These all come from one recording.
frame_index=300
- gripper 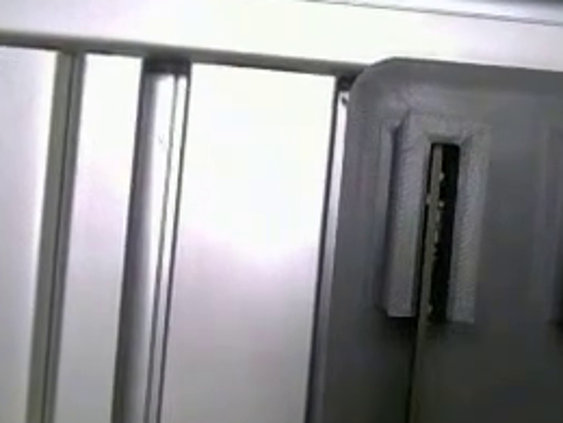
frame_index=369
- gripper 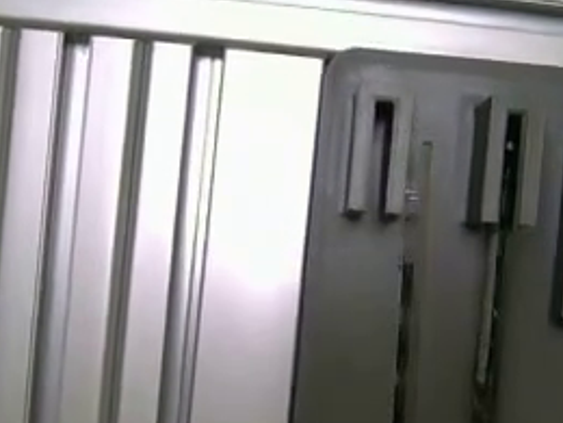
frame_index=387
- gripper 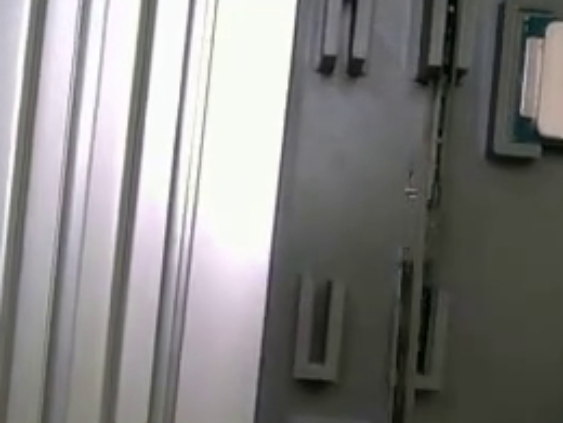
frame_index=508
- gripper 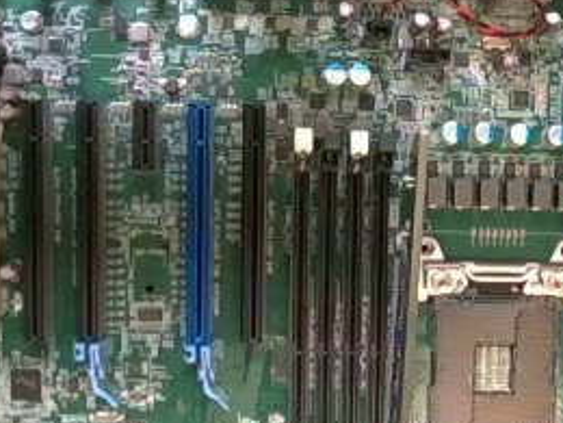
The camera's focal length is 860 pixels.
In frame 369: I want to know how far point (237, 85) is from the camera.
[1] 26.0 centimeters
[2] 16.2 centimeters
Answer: 1
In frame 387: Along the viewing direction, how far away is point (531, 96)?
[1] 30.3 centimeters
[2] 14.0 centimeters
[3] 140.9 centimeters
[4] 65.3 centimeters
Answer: 1
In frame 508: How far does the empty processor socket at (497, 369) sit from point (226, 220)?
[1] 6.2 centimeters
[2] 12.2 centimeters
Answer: 2
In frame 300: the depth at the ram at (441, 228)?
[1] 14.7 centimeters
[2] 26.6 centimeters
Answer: 1
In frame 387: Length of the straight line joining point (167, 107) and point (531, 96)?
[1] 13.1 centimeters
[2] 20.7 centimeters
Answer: 1
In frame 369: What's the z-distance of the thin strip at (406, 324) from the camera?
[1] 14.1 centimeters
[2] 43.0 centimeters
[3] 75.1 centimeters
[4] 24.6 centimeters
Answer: 4
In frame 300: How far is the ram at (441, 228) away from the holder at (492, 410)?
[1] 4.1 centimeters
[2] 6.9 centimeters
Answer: 1
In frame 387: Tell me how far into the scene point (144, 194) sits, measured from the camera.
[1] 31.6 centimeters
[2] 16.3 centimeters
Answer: 1
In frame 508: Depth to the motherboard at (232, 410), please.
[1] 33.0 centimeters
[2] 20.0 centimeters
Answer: 1
